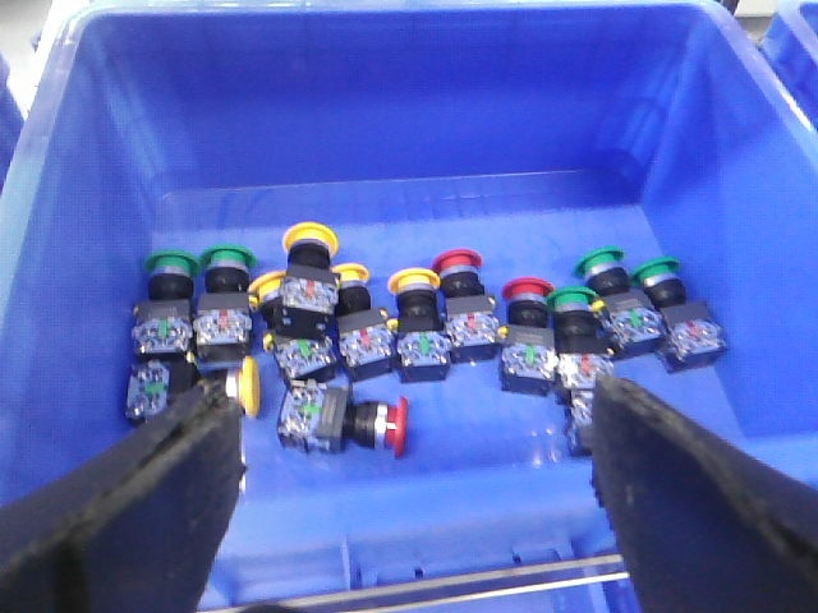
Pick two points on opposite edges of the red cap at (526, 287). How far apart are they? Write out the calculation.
Actual size: about 3.6 cm
Opposite edges: (502, 290), (553, 285)
Size in the image = sqrt((553 - 502)^2 + (290 - 285)^2) = 51 px
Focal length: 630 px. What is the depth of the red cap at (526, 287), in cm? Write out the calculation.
Distance from the camera = focal length * actual size / size in the image = 630 * 3.6 / 51 = 44.5 cm
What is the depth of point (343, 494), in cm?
23.2
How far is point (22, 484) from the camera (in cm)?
26.2
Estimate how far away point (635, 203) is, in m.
0.534
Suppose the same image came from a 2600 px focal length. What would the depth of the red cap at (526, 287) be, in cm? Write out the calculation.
Distance from the camera = focal length * actual size / size in the image = 2600 * 3.6 / 51 = 183.5 cm
